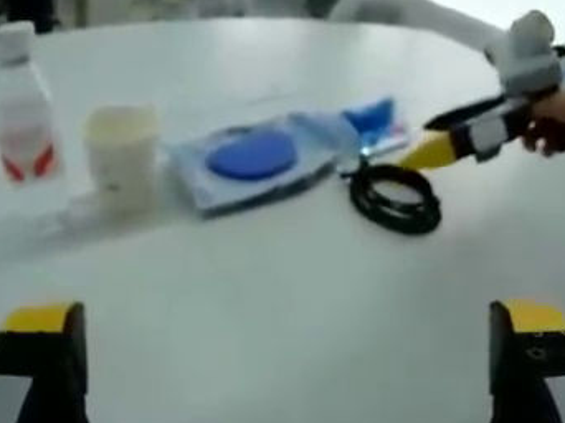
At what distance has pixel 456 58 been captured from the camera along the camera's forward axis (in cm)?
119.1

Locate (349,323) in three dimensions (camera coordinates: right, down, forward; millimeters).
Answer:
(50, 87, 257)

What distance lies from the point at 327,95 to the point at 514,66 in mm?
387

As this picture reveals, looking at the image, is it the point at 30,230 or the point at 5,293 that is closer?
the point at 5,293

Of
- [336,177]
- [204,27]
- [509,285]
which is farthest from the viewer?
[204,27]

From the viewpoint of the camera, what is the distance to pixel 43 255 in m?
0.243

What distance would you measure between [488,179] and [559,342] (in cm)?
46.2

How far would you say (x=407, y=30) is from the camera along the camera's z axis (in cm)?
150.0

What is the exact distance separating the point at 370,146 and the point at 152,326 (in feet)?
1.190

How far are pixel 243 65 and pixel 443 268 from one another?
0.539 meters

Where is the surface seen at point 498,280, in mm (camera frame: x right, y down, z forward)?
(219, 78, 308)

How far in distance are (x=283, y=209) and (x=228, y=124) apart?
174mm

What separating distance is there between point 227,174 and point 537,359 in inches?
12.86

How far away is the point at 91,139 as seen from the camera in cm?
24.3

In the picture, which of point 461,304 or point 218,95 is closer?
point 461,304

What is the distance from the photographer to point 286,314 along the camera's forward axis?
25.5 centimetres

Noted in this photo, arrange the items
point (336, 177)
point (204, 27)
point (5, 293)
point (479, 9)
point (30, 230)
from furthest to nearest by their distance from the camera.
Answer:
1. point (479, 9)
2. point (204, 27)
3. point (336, 177)
4. point (30, 230)
5. point (5, 293)

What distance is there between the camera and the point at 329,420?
0.195 m

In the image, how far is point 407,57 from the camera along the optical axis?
3.249 ft

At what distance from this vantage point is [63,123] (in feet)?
1.287

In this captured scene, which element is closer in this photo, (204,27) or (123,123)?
(123,123)

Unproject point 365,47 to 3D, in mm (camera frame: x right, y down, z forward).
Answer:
(263, -506, 987)

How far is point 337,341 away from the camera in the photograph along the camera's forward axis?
0.243 metres
